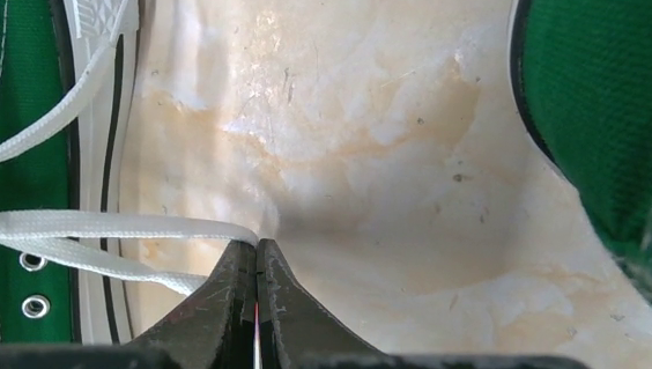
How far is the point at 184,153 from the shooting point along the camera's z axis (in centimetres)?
16.2

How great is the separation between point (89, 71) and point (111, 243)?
0.063 m

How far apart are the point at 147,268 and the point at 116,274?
10mm

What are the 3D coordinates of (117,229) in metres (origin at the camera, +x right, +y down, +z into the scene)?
(-0.059, 0.013, 0.136)

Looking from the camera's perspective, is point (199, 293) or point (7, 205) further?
point (7, 205)

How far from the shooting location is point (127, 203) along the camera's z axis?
17.9 centimetres

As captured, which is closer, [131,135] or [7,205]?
[7,205]

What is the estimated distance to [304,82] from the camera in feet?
0.454

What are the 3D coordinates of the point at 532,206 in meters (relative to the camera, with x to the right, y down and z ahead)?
(0.048, 0.005, 0.124)

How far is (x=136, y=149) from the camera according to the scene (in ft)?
0.559

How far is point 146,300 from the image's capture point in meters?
0.189

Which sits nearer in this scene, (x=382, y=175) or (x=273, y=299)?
(x=273, y=299)

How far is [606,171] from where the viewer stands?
0.197ft

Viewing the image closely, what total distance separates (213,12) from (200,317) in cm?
9.5

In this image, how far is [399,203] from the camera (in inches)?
5.38

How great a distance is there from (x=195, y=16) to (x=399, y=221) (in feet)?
0.277

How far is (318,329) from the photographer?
83mm

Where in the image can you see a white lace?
(126,229)
